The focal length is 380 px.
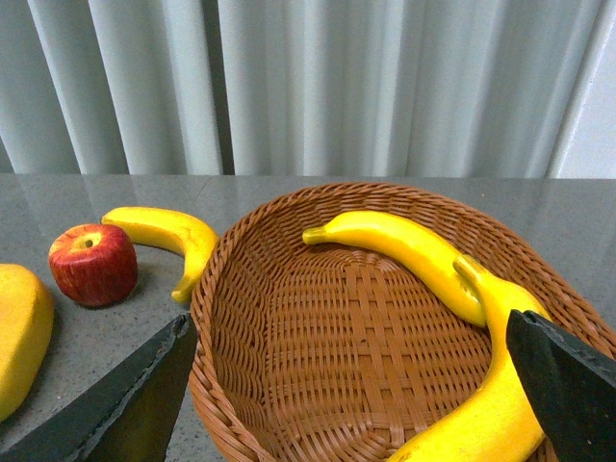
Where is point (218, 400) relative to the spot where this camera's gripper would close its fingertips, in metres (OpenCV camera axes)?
(-0.051, 0.056, 0.082)

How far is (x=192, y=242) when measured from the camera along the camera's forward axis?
37.4 centimetres

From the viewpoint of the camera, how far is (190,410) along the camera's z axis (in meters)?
0.255

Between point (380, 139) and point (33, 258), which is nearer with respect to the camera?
point (33, 258)

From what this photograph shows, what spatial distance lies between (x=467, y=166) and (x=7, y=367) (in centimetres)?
63.3

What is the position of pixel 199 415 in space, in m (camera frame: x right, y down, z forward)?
(-0.051, 0.085, 0.180)

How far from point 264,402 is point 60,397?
0.146 meters

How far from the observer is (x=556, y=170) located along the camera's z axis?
62.9 centimetres

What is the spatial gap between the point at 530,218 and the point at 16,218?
67.5 centimetres

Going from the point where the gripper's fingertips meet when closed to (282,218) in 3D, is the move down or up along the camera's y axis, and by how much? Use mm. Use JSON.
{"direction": "up", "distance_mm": 40}

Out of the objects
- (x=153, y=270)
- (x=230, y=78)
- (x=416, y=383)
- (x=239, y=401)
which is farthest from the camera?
(x=230, y=78)

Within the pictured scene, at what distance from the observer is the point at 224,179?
0.616m

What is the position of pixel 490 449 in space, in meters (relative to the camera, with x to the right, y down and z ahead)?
(0.086, 0.101, 0.180)

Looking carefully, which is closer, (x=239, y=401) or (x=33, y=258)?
(x=239, y=401)

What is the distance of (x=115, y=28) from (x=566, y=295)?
0.616 meters

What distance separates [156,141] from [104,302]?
372 mm

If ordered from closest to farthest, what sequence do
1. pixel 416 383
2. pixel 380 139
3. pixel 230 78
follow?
pixel 416 383
pixel 230 78
pixel 380 139

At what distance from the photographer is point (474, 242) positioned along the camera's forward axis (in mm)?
355

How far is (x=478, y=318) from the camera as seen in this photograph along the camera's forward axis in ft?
0.941

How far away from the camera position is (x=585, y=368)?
0.248 feet

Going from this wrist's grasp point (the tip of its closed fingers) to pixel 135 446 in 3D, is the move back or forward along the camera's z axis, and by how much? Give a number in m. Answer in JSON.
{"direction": "back", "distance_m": 0.025}

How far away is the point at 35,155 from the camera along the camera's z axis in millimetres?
630

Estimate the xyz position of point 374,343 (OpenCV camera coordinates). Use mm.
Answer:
(51, 82, 293)

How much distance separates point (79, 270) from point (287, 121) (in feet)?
1.317

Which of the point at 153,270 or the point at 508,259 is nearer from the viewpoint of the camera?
the point at 508,259

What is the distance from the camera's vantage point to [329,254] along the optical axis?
1.291 ft

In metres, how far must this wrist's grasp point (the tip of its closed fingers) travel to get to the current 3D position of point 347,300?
0.238
